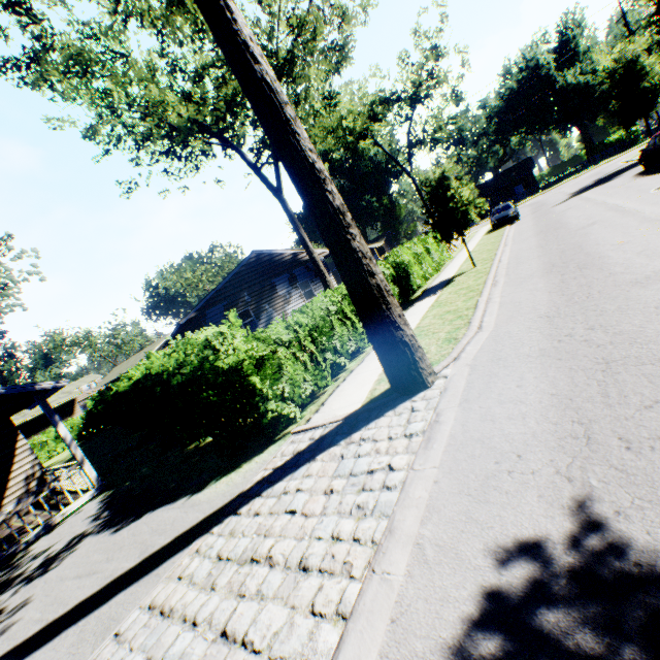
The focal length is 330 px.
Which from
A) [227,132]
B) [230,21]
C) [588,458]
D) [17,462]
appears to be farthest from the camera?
[227,132]

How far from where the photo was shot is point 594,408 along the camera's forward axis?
362 cm

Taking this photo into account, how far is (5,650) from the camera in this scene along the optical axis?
15.9 ft

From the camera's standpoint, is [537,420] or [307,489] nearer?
[537,420]

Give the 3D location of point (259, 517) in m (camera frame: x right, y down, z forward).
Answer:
(-1.02, 2.70, 4.77)

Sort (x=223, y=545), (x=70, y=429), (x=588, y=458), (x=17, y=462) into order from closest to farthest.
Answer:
(x=588, y=458) → (x=223, y=545) → (x=17, y=462) → (x=70, y=429)

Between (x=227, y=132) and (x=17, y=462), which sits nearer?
(x=17, y=462)

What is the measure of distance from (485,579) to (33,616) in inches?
283

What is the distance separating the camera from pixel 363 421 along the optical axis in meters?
6.00

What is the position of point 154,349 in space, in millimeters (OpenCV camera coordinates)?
(-24809, 2692, 46562)

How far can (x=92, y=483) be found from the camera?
1048 centimetres

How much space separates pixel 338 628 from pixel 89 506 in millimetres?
10295

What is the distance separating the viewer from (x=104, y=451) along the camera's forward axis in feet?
60.2

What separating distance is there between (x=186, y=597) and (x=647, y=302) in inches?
303

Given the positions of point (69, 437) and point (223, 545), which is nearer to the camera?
point (223, 545)

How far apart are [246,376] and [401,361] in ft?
11.9

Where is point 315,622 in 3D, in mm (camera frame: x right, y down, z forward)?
(-129, 2531, 2857)

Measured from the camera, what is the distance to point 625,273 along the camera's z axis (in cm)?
660

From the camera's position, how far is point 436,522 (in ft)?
10.6

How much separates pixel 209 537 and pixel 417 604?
357 cm

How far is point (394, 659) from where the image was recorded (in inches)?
91.5

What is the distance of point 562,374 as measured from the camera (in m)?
4.47

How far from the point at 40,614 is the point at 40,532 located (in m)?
5.11
